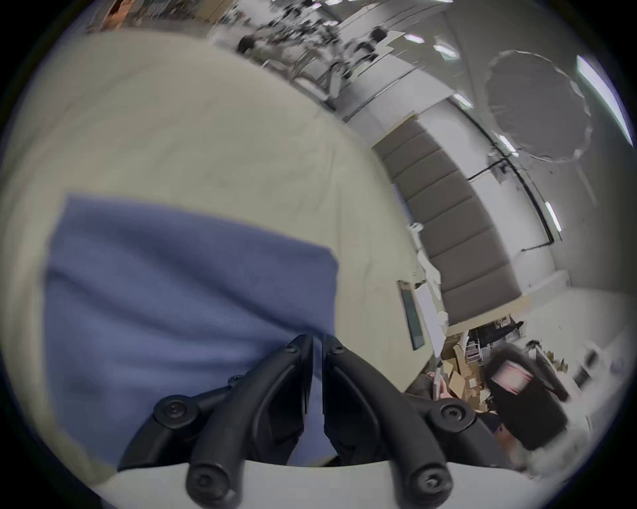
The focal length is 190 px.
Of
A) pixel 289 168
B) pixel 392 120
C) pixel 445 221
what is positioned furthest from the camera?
pixel 392 120

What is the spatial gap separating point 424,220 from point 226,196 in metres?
0.855

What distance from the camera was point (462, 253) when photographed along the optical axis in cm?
64.6

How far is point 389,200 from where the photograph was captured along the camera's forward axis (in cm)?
69.3

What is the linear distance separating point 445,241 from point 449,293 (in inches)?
8.95

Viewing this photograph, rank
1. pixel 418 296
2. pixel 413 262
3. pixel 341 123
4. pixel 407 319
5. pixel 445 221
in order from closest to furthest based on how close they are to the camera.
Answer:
1. pixel 407 319
2. pixel 418 296
3. pixel 413 262
4. pixel 445 221
5. pixel 341 123

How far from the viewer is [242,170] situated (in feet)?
0.726

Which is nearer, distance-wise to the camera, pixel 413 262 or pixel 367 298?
pixel 367 298

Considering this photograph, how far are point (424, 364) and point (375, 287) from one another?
24.8 cm

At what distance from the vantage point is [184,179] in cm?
15.6

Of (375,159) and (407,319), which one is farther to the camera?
(375,159)

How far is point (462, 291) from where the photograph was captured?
625 millimetres

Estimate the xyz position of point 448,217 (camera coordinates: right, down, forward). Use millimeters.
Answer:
(578, -169, 704)

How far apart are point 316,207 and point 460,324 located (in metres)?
0.767

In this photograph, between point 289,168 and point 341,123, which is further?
point 341,123

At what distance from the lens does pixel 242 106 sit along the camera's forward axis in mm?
282

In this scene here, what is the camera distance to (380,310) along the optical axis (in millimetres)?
316

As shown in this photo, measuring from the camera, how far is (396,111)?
6.821 ft

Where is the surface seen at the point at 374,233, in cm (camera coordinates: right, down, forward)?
(13.4, -5.2, 43.9)

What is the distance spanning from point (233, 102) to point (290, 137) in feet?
0.485

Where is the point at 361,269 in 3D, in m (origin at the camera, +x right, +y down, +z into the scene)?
(0.076, 0.026, 0.329)

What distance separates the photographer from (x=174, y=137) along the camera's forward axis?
15.7cm

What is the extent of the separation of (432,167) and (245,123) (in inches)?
34.66
